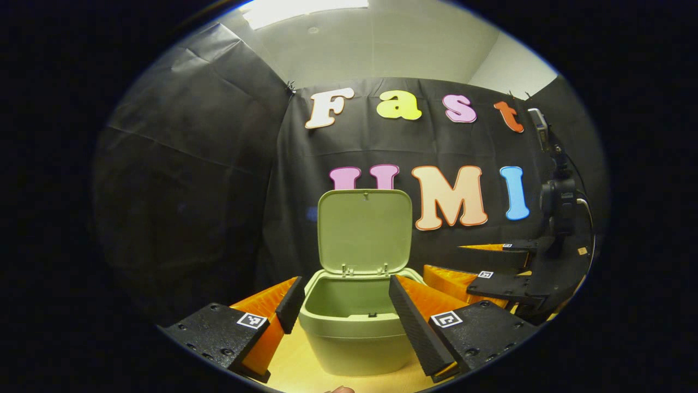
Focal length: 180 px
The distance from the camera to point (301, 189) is 0.840 metres.
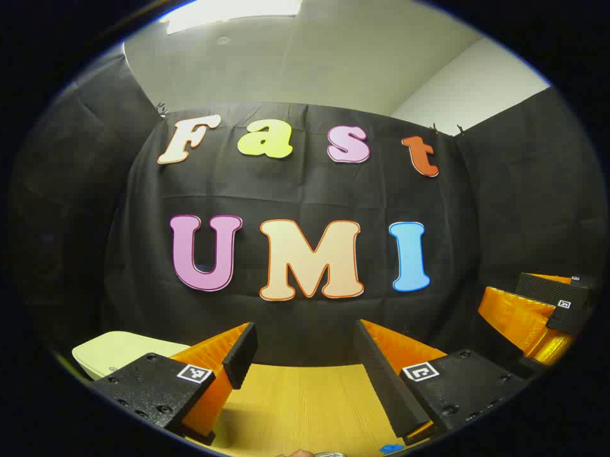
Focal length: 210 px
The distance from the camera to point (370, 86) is 1.638 metres.
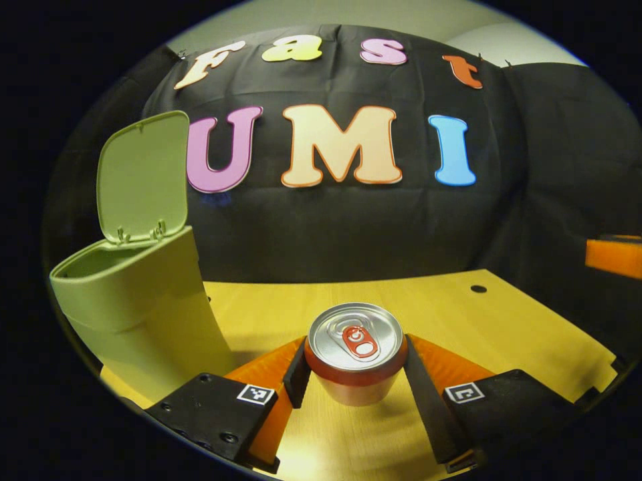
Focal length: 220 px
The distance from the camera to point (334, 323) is 0.120 metres.
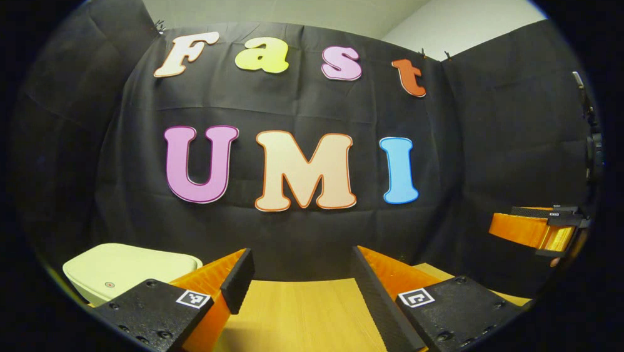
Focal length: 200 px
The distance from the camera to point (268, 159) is 0.652 metres.
